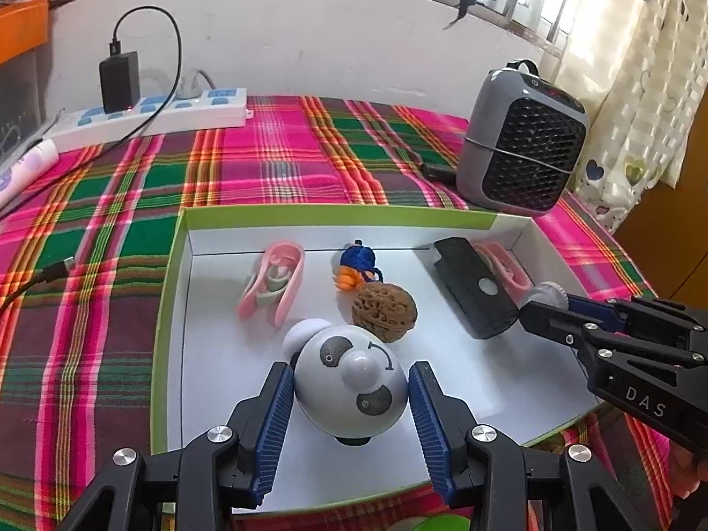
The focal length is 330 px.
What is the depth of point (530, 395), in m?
0.161
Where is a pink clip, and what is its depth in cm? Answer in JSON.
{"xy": [271, 286], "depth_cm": 16.1}
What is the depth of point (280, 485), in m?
0.113
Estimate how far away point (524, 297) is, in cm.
17.9
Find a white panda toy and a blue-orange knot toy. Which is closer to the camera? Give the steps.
White panda toy: pixel (348, 380), depth ≈ 11.0 cm
Blue-orange knot toy: pixel (357, 268), depth ≈ 17.9 cm
Comparison: 11.0 < 17.9
Closer to the camera: white panda toy
